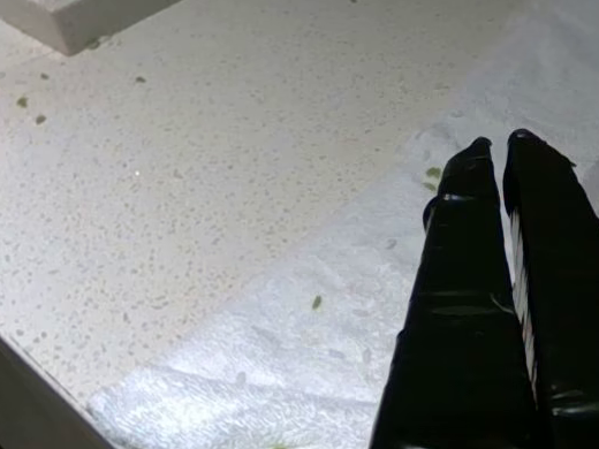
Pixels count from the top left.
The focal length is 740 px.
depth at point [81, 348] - 16.3 in
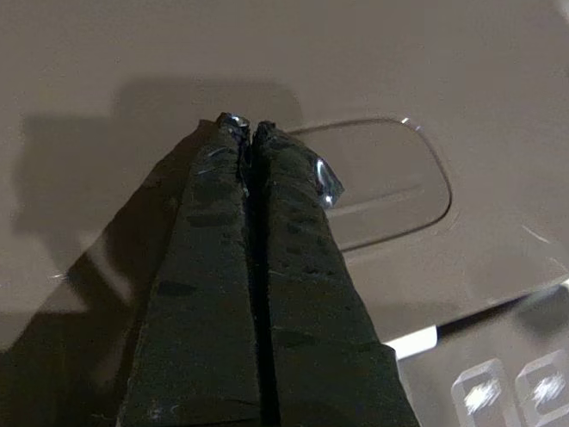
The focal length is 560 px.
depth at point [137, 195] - 6.8 in
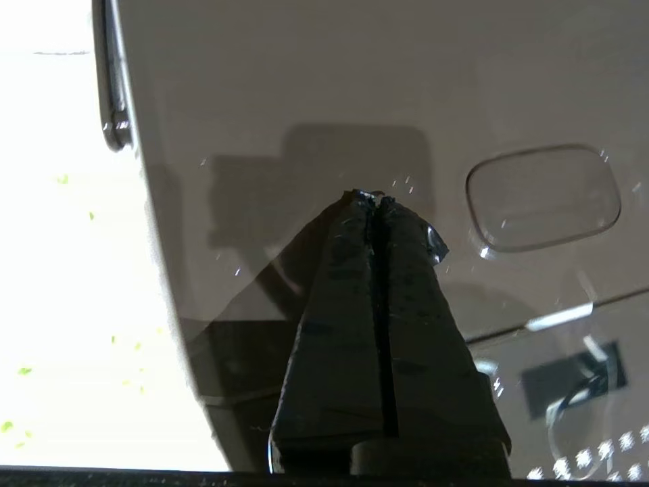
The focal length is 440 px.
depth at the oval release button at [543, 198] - 6.7 in
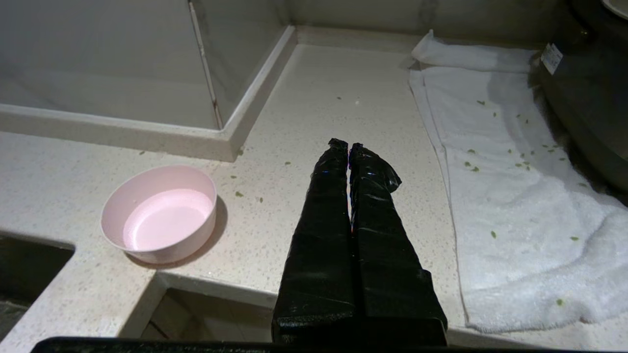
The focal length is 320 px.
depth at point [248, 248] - 14.1 in
